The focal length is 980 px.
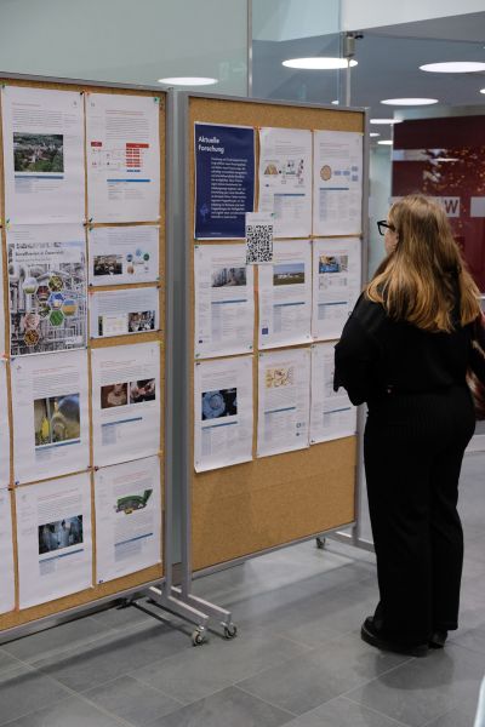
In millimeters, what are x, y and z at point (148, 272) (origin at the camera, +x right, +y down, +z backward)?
(-322, -314, -3344)

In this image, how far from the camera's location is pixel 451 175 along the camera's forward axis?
6301 millimetres

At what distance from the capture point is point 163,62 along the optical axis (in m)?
3.62

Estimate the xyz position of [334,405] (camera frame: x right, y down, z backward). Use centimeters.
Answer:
(39, 18, -411)

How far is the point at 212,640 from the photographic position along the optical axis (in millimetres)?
3525

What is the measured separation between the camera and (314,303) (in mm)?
3945

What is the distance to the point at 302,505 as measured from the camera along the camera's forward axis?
406 cm

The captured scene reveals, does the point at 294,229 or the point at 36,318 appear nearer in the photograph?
the point at 36,318

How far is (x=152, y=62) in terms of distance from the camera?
3.58 meters

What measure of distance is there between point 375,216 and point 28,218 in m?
11.0

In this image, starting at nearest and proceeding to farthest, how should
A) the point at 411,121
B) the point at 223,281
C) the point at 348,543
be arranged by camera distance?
the point at 223,281 → the point at 348,543 → the point at 411,121

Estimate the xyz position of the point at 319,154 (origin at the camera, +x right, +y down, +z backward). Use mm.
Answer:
(306, -831, -3873)

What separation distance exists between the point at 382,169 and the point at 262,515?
10462 mm

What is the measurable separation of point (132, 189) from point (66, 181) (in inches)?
11.0

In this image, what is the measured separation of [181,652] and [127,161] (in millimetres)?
1706

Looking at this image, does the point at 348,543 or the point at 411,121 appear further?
the point at 411,121

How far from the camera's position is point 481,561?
4363 millimetres

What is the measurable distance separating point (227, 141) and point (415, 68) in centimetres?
378

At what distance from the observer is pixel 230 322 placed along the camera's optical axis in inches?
143

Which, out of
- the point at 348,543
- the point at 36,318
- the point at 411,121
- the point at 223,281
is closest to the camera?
the point at 36,318

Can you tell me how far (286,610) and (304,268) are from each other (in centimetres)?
134

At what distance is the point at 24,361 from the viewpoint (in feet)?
9.94

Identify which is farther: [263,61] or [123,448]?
[263,61]
